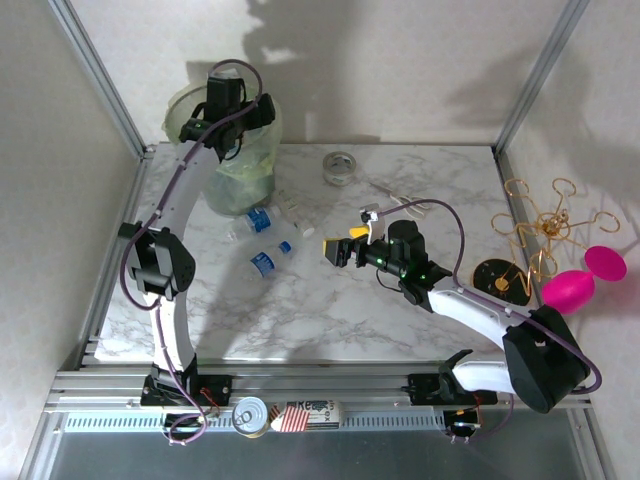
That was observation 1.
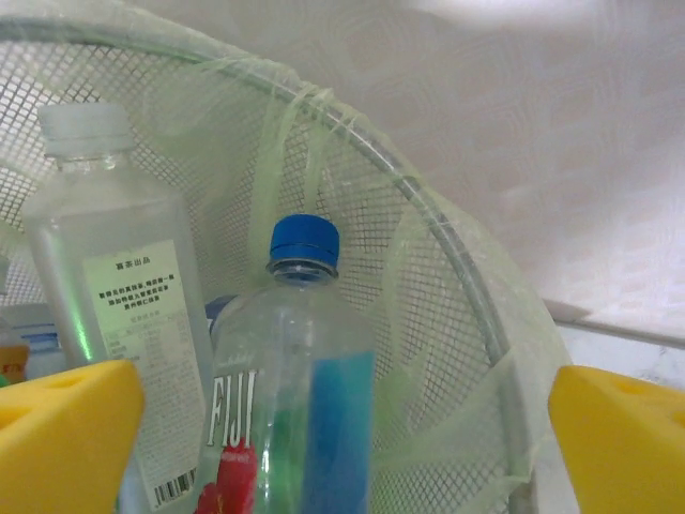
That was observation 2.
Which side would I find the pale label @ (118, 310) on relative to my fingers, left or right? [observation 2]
Left

